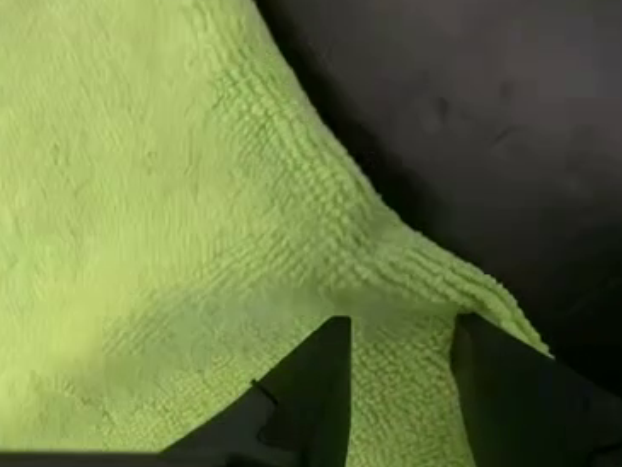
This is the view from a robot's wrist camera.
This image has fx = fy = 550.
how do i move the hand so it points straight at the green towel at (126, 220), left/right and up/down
left: 6.6 cm; up: 1.3 cm

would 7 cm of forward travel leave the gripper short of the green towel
no

